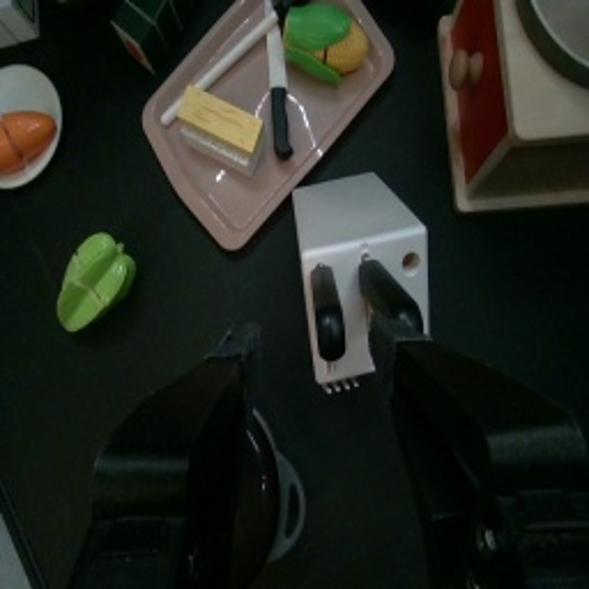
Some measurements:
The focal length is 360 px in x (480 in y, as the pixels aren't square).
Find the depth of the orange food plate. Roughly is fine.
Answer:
Approximately 15 inches.
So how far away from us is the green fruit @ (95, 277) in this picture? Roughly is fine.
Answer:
The depth is 13 inches.
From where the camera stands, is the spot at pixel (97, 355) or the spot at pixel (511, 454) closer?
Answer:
That's the spot at pixel (511, 454).
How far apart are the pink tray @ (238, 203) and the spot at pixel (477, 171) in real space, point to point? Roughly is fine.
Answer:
9 inches or so.
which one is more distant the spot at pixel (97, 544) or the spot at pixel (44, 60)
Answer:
The farther one is the spot at pixel (44, 60).
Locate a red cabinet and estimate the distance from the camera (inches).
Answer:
(518, 104), 10 inches
